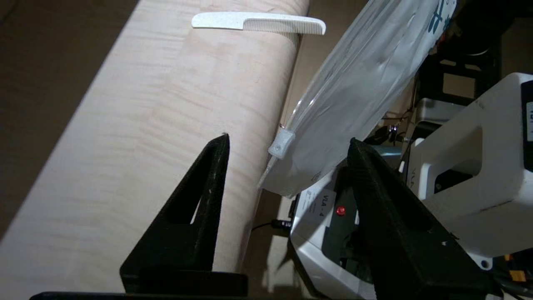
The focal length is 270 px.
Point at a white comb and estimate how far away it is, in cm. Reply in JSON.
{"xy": [228, 20], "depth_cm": 33.9}
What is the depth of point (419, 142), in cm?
48.6
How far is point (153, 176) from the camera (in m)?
0.270
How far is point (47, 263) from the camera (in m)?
0.242
